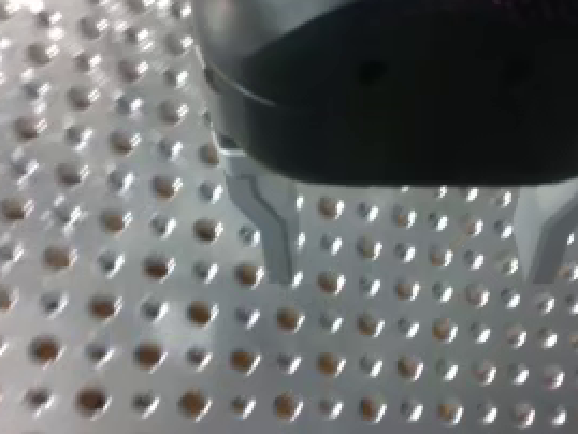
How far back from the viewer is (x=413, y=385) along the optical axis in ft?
0.715

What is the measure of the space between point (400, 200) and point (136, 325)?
0.340ft

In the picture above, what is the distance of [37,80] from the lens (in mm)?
227

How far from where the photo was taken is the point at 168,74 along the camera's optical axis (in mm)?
239

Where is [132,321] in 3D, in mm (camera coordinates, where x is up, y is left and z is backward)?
(-32, 47, -205)

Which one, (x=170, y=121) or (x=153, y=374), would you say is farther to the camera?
(x=170, y=121)

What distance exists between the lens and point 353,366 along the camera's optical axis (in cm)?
21.6

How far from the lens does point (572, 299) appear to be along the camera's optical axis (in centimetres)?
24.5

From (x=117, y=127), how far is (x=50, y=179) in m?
0.028

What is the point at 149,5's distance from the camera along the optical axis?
24.7 centimetres

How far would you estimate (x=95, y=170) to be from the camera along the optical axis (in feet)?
0.722

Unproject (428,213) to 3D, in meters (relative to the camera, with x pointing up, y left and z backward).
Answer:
(0.001, -0.053, -0.244)

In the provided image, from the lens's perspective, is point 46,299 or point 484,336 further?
point 484,336

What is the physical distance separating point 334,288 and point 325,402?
0.038m

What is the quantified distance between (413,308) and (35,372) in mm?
121

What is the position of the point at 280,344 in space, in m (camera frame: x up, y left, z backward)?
(-0.042, 0.003, -0.213)

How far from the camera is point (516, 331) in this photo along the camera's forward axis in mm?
234

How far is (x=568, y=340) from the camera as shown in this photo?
0.238 m

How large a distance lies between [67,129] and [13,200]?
0.029 m

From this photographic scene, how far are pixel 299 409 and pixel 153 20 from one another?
147 millimetres

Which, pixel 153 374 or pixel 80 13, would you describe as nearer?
pixel 153 374
